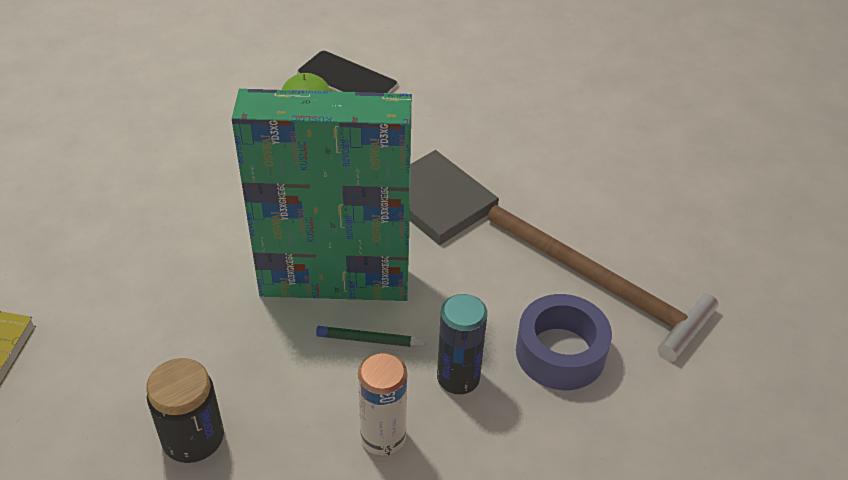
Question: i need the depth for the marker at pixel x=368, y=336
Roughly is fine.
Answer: 1.2 meters or so.

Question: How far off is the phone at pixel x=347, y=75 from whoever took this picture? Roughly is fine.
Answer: That's 1.6 meters.

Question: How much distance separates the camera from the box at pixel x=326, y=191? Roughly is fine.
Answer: The box at pixel x=326, y=191 sits about 1.1 meters away.

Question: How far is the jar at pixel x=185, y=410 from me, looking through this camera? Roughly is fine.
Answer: The jar at pixel x=185, y=410 sits about 1.0 meters away.

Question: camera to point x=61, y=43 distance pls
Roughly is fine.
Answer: It's 1.6 meters away.

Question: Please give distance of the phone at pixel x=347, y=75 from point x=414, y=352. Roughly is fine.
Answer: Roughly 0.6 meters in a straight line.

